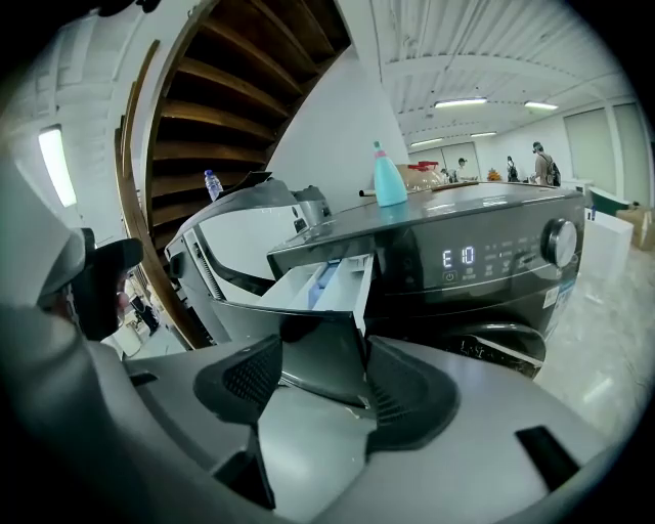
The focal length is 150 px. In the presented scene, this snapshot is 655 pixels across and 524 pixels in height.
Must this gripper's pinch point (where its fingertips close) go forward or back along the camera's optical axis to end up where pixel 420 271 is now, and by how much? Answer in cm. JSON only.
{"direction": "forward", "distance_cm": 7.2}

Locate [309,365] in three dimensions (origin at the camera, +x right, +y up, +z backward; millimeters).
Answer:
(-14, -83, -103)

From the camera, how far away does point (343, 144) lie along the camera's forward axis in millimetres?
1356

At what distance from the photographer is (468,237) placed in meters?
0.144

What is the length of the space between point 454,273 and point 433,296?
0.041 m

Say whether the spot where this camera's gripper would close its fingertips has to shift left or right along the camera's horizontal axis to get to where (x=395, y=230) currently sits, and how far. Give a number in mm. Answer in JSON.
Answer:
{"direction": "right", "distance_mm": 88}

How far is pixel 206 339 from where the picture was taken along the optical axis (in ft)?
3.840

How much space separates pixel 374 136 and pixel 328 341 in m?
1.799

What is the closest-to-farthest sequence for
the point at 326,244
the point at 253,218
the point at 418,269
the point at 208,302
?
the point at 418,269, the point at 326,244, the point at 253,218, the point at 208,302

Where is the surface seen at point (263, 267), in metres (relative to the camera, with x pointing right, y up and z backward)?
(-0.223, -0.033, -0.507)

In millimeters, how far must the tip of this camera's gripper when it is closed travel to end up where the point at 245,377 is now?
60

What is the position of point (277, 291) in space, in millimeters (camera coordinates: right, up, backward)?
(-59, -39, -175)

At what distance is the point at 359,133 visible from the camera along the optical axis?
1280 millimetres

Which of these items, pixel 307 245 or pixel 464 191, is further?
pixel 464 191

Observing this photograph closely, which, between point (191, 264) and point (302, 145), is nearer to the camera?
point (191, 264)

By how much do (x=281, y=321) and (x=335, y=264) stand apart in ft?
0.467

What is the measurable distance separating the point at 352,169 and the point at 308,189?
0.570 metres

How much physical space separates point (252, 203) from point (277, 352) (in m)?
0.531

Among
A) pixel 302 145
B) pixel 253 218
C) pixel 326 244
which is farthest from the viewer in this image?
pixel 302 145

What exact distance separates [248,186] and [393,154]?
1451mm

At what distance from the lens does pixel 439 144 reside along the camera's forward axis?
136.09 inches

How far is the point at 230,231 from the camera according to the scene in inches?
18.41

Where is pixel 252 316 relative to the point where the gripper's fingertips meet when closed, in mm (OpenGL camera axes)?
(-51, 8, 0)

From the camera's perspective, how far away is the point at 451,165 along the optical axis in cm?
375.1

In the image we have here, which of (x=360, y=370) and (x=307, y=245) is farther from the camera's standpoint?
(x=307, y=245)

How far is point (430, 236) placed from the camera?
6.35 inches

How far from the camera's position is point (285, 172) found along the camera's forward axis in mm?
1595
